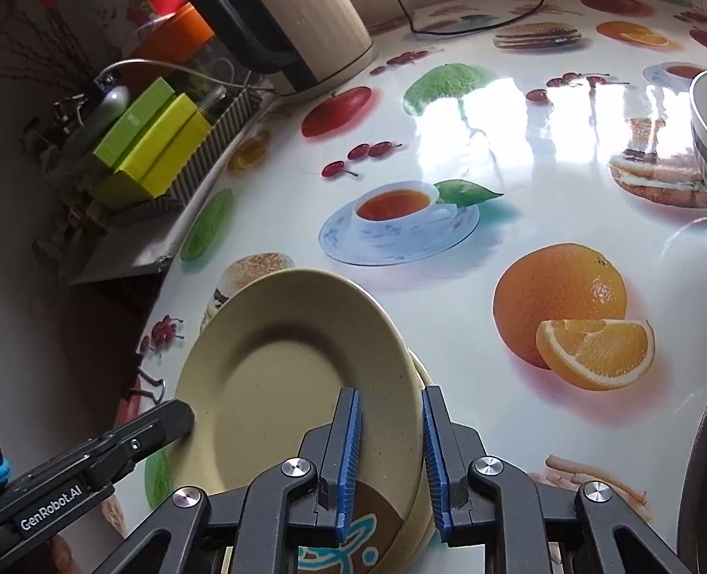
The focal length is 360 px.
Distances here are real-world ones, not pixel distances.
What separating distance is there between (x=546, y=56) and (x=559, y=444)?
0.311 m

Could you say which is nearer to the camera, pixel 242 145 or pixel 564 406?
pixel 564 406

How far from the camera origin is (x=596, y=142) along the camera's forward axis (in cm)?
17.2

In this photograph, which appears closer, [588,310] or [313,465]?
[313,465]

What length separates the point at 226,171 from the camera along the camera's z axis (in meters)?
0.401

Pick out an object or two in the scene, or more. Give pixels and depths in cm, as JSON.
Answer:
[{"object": "plain beige plate", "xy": [281, 375], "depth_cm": 15.7}, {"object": "cream kettle", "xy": [293, 7], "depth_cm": 29.9}, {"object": "fruit-print table", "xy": [509, 153], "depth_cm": 20.1}]

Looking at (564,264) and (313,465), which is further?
(564,264)

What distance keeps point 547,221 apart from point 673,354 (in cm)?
9.5

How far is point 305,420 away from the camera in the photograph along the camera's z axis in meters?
0.140

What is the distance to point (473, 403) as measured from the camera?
0.471ft

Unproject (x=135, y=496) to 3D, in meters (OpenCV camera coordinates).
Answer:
(-0.193, 0.175, 0.228)

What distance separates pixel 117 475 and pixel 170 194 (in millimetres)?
377

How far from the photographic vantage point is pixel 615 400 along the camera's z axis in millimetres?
111

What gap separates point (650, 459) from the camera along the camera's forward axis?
0.091 meters

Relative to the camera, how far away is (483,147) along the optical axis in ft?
0.705

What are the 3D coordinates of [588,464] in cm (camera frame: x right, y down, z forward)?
(9.1, 6.9, 10.5)

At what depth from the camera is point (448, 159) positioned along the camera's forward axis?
0.225 meters

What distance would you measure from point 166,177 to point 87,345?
2.407 ft
